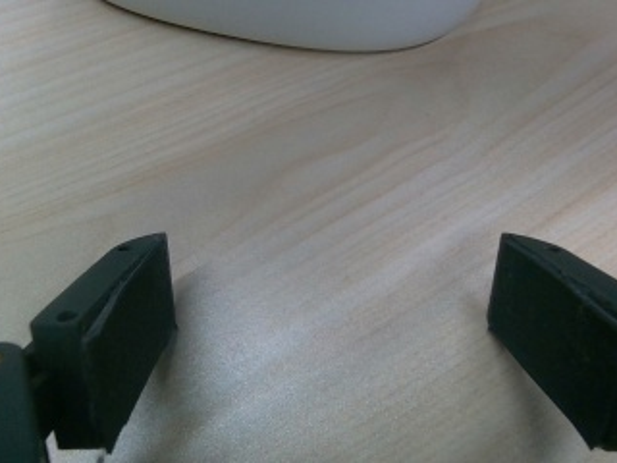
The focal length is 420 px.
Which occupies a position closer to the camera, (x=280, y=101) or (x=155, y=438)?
(x=155, y=438)

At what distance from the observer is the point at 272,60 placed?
15.5 centimetres

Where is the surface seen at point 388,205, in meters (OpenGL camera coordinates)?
(0.024, 0.008, -0.127)

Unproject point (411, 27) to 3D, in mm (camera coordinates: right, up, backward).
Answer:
(38, 76, -158)

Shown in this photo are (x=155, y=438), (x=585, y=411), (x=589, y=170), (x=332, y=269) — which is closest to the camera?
(x=585, y=411)

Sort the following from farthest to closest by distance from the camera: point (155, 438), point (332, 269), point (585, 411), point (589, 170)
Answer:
point (589, 170)
point (332, 269)
point (155, 438)
point (585, 411)

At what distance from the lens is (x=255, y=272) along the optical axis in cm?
11.4

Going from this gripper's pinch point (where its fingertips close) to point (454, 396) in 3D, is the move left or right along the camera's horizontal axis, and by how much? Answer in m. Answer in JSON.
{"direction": "right", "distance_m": 0.030}

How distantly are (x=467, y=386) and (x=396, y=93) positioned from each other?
0.10 m

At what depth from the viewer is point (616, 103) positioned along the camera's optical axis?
0.15 m

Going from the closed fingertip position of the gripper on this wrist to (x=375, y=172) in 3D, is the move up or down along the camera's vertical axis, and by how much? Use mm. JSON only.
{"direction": "up", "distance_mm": 26}

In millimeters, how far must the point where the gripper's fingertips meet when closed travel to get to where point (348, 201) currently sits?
22

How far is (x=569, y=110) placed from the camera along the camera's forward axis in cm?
14.9

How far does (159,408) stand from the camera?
0.10 metres

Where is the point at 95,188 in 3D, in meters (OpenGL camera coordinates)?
(-0.065, 0.013, -0.125)

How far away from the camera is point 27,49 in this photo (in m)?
0.15

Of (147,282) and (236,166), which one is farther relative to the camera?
(236,166)

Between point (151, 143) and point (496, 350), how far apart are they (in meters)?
0.12

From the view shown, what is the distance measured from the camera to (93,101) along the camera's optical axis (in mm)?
141

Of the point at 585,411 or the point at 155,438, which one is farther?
the point at 155,438

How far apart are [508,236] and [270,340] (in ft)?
0.20

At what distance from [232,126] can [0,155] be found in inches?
2.93

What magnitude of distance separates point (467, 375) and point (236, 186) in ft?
0.27

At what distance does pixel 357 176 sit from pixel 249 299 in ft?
0.17

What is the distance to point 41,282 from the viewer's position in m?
0.11

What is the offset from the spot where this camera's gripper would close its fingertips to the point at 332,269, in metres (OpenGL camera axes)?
(0.002, -0.003, -0.002)

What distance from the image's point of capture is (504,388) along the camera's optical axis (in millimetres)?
103
